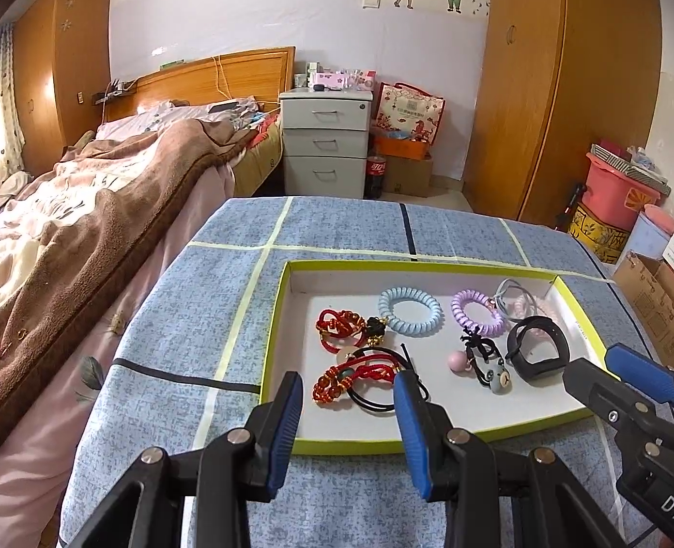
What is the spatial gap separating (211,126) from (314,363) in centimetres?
126.9

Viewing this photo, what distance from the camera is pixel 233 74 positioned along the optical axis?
1.36 metres

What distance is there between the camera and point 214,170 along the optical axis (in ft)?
2.46

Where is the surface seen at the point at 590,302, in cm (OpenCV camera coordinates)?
(31.3, 2.6, 26.7)

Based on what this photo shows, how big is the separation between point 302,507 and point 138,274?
0.50 meters

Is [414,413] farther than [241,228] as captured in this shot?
No

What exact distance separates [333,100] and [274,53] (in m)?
0.60

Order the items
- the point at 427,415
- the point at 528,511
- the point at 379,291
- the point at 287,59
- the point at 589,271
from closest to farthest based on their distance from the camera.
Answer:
the point at 528,511 → the point at 427,415 → the point at 379,291 → the point at 589,271 → the point at 287,59

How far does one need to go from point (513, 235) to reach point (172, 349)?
424 mm

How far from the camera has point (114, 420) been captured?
0.15 m

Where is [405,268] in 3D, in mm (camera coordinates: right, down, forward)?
(59, -5, 255)

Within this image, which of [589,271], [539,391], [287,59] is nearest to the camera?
[539,391]

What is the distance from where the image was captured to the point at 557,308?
249 mm

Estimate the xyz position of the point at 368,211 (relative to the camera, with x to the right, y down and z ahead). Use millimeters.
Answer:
(41, -83, 385)

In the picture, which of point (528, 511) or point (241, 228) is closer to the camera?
point (528, 511)

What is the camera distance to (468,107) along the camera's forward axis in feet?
4.69

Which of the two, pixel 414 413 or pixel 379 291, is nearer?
pixel 414 413

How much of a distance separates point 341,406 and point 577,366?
14.3 cm

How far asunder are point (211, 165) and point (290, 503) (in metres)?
0.80

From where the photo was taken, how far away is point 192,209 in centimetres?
61.8

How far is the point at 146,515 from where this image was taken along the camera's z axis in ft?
0.13

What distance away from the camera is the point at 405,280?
0.26 m

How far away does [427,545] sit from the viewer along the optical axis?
0.11 m
